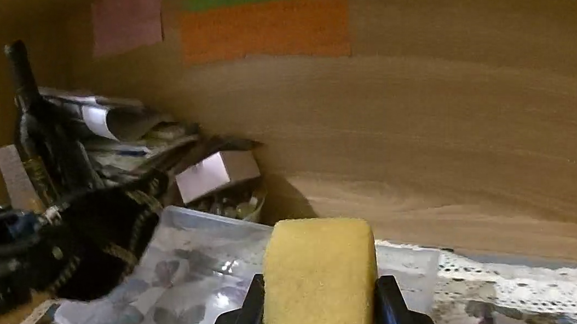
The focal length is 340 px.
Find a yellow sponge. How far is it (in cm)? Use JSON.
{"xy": [320, 300], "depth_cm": 10.4}
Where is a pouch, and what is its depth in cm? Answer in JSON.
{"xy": [107, 246], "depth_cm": 15.6}
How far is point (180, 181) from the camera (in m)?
0.36
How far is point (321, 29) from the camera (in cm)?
30.6
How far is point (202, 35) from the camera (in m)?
0.34
